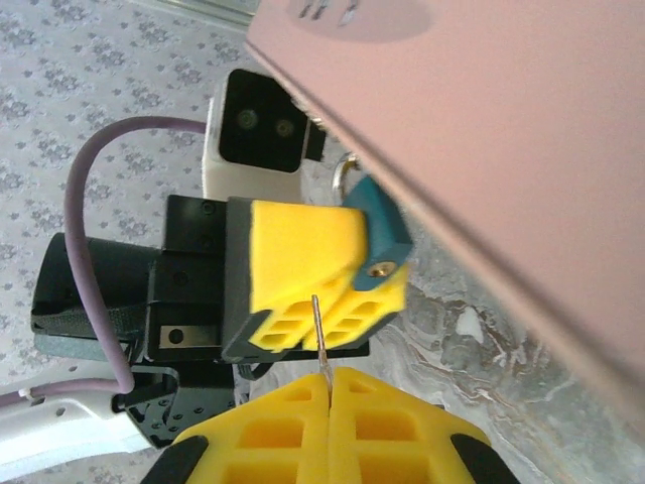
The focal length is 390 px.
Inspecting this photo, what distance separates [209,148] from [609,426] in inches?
7.79

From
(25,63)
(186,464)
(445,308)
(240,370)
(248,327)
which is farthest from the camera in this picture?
(25,63)

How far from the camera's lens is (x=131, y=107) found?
0.688 m

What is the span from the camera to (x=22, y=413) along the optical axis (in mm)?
249

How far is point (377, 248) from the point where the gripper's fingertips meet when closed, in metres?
0.038

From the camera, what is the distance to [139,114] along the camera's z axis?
0.694 m

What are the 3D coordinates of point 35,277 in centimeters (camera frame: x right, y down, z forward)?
(-48.2, 5.9, 65.1)

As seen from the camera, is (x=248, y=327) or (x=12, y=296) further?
(x=12, y=296)

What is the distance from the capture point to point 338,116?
0.084 meters

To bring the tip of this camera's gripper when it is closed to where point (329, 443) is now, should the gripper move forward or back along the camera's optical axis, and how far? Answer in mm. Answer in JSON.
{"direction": "back", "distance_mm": 32}

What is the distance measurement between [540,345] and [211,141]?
17.5 centimetres

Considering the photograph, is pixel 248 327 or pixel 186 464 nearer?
pixel 186 464

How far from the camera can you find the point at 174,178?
0.722 metres

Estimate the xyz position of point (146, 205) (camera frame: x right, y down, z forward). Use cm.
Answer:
(-32.0, -6.7, 70.7)

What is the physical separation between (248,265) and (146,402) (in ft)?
0.591

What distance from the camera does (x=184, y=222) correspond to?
161 mm

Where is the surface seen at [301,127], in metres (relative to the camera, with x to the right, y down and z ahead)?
(-0.010, -0.054, 0.185)

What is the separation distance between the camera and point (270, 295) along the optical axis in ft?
0.368

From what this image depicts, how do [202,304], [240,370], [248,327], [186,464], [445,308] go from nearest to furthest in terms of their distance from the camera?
[186,464] → [248,327] → [202,304] → [240,370] → [445,308]

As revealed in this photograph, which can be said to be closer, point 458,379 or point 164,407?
point 458,379

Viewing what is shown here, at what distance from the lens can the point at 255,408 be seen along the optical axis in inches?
2.85

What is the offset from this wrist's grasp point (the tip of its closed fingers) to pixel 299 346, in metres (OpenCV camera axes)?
(-0.010, 0.004, 0.057)

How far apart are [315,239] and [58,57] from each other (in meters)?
0.755

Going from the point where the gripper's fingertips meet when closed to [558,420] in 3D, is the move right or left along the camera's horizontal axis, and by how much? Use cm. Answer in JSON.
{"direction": "right", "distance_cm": 10.0}

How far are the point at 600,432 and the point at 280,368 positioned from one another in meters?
0.450

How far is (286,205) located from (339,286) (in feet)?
0.093

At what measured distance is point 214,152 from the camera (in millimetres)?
174
